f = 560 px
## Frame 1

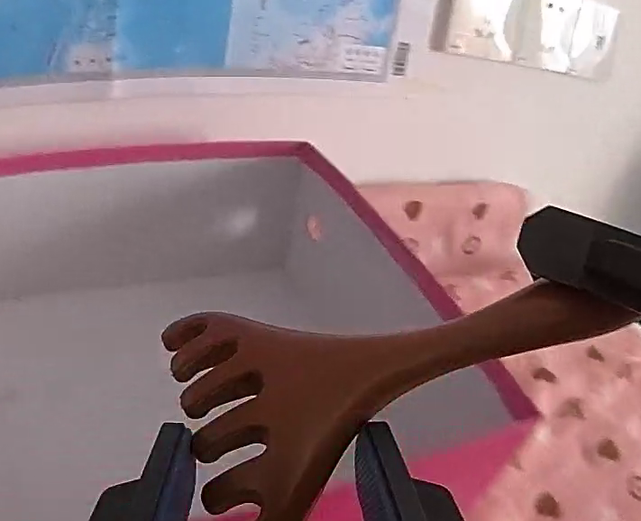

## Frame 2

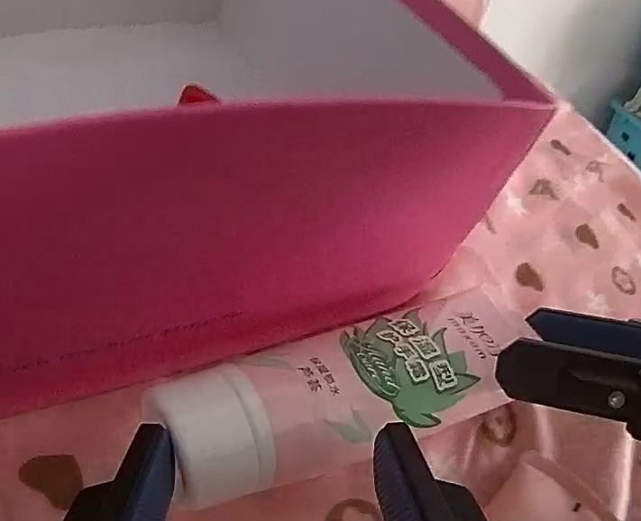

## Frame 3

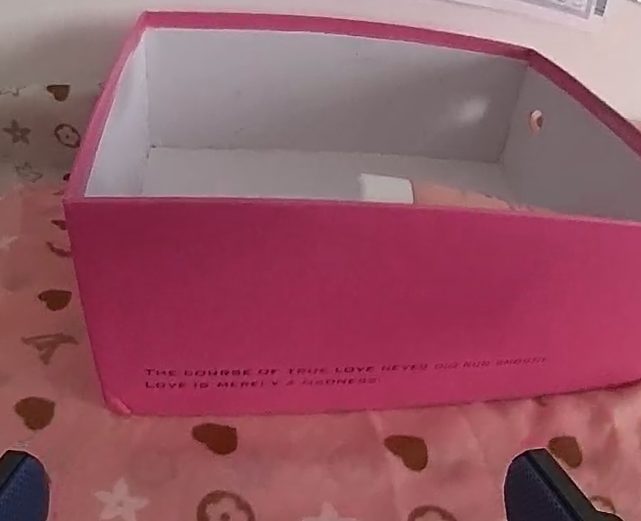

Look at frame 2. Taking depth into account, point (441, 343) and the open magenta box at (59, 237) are one hundred five millimetres apart.
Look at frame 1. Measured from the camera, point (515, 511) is two hundred seventy-one millimetres away.
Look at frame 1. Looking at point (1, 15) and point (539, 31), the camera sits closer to point (1, 15).
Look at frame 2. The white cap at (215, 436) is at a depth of one hundred fourteen millimetres.
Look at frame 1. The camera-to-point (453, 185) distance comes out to four hundred ninety millimetres.
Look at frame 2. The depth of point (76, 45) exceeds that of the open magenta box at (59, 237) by one hundred seventy-six millimetres.
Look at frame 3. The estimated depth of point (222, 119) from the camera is three hundred eighty-seven millimetres.
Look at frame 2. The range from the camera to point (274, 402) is one hundred twenty-five millimetres.
